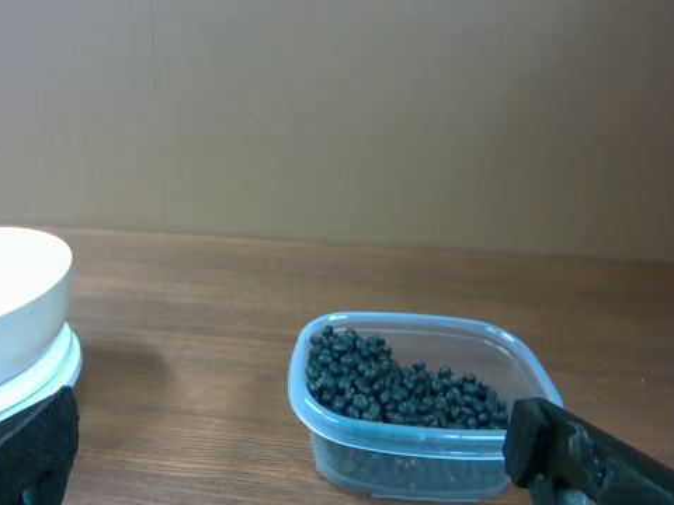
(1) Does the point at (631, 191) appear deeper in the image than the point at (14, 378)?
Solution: Yes
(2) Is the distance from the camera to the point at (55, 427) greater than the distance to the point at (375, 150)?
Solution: No
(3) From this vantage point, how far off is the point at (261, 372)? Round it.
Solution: 38 centimetres
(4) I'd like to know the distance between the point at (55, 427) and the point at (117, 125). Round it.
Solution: 57 centimetres
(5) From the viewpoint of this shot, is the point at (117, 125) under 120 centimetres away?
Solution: Yes
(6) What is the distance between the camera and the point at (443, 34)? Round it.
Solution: 53 centimetres
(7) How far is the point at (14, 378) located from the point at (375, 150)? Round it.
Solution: 45 centimetres
